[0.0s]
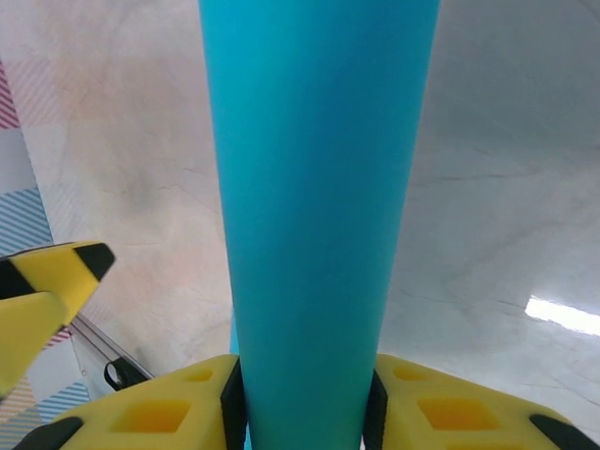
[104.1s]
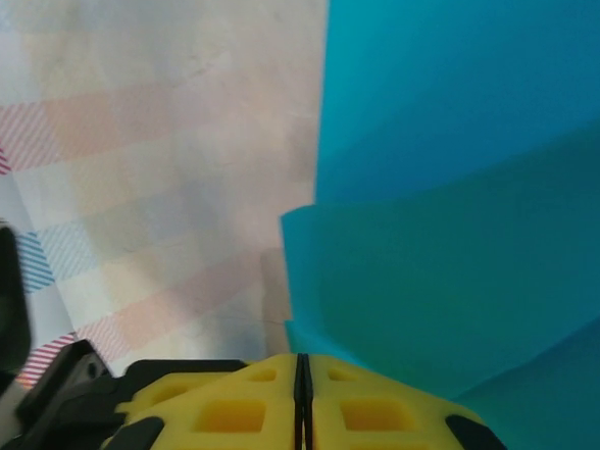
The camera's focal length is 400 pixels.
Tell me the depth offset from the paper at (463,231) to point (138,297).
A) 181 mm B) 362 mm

A) 181 mm

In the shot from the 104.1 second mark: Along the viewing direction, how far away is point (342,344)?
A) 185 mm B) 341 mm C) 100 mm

C) 100 mm

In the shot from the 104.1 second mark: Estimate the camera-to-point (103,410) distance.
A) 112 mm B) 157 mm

A) 112 mm

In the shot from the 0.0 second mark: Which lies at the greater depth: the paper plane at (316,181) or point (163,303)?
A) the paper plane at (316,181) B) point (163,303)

B) point (163,303)

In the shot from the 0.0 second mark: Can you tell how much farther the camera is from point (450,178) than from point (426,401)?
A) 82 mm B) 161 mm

A) 82 mm

